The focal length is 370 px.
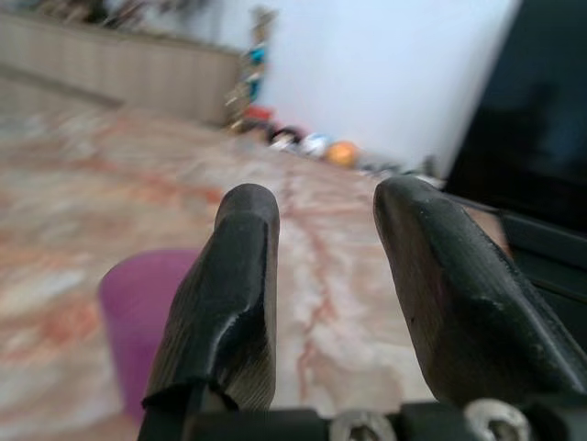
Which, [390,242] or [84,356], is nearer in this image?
[390,242]

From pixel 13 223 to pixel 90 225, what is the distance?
0.072 m

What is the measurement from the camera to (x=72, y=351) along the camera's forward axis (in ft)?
0.808

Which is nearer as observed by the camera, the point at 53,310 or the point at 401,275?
the point at 401,275

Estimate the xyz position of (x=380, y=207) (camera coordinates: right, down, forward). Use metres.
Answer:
(0.024, -0.003, 0.101)

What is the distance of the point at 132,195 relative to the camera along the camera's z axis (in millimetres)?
504

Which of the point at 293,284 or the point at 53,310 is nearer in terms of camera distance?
the point at 53,310

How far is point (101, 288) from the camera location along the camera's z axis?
18.6 centimetres

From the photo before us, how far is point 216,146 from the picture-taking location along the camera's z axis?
83.8 centimetres

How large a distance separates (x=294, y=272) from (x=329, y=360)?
12.6cm

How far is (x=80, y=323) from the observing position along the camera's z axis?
0.270 meters

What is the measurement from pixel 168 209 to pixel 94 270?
0.162m

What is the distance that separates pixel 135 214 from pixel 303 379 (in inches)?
11.87

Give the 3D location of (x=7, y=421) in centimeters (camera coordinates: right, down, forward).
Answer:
(-15.3, 10.8, 19.8)

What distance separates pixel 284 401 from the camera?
0.244 meters

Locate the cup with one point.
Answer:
(146, 307)

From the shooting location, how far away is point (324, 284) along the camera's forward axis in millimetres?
386

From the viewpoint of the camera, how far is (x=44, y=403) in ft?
0.689
